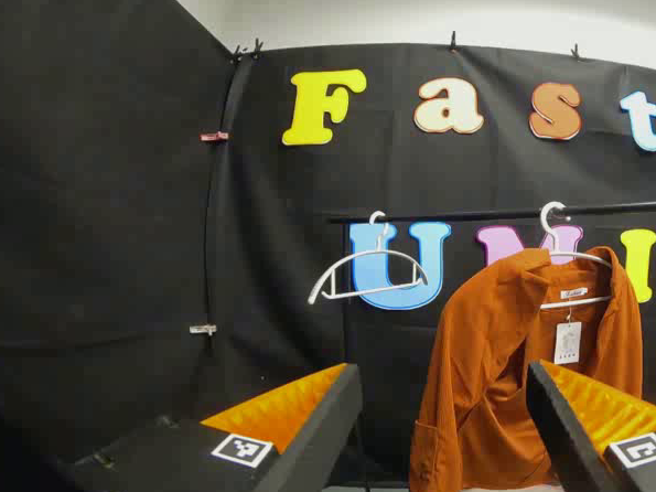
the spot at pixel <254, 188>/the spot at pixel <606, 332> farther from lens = The spot at pixel <254, 188>
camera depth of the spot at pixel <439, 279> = 105.4 cm
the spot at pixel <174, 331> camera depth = 99.4 cm
